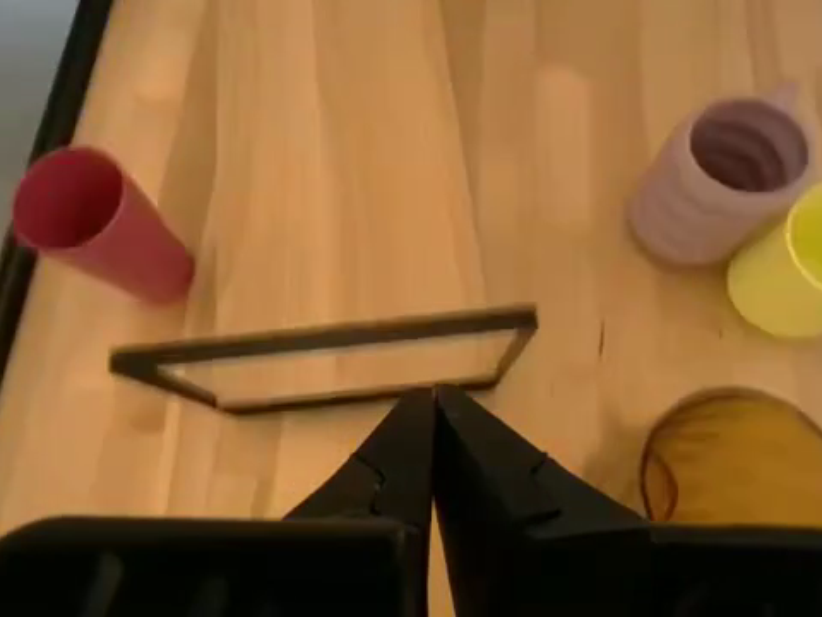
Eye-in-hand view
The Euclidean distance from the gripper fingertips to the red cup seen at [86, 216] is 378 millimeters.
